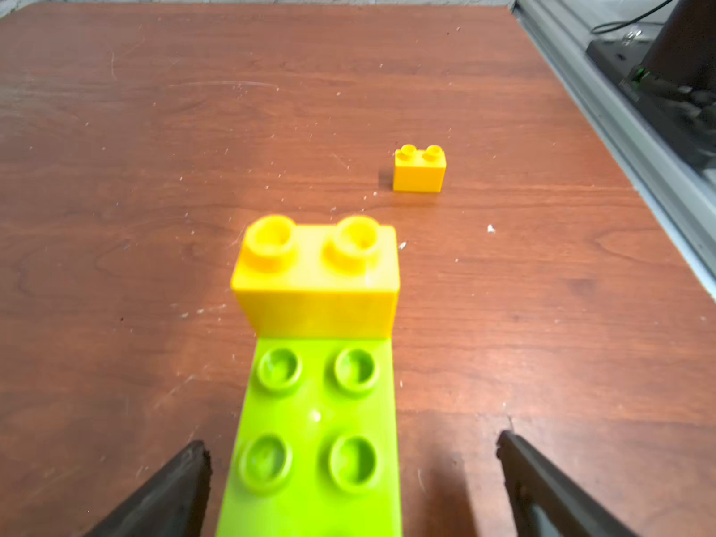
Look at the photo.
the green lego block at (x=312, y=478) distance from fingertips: 3 cm
